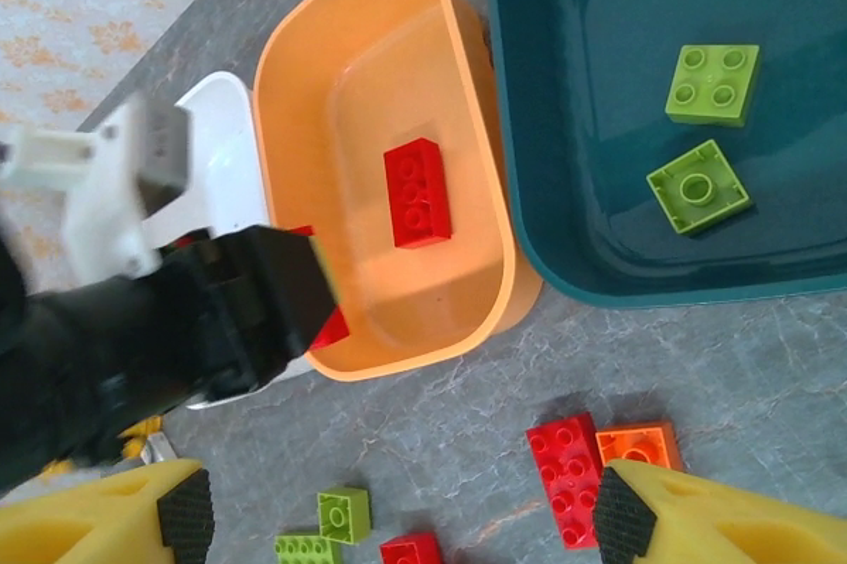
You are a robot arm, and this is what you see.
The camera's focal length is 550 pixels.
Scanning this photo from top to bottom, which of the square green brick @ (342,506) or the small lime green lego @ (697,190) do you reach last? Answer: the square green brick
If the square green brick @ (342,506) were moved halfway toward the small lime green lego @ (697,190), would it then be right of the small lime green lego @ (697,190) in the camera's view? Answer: no
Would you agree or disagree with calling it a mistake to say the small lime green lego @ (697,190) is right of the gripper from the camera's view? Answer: disagree
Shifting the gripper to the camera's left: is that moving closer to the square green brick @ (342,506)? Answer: yes
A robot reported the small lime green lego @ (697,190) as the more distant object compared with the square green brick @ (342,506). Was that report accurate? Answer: no
